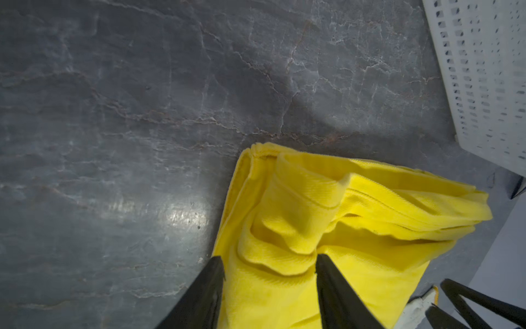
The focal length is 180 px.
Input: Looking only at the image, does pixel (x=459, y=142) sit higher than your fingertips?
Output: Yes.
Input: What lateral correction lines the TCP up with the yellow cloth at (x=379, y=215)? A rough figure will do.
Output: 4 inches right.
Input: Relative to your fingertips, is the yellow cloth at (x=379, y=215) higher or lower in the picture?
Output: Higher.
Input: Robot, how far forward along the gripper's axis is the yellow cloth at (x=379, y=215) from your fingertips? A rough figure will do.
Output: Roughly 3 inches.
